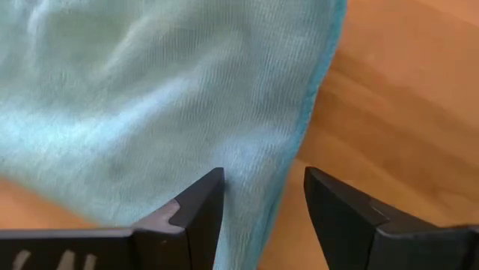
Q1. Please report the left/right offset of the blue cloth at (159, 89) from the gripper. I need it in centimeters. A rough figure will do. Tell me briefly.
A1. Around 5 centimeters to the left.

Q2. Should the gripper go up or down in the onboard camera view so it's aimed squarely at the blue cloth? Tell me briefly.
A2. In the picture, up.

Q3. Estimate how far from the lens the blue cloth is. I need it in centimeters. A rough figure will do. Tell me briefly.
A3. It's roughly 13 centimeters from the lens.

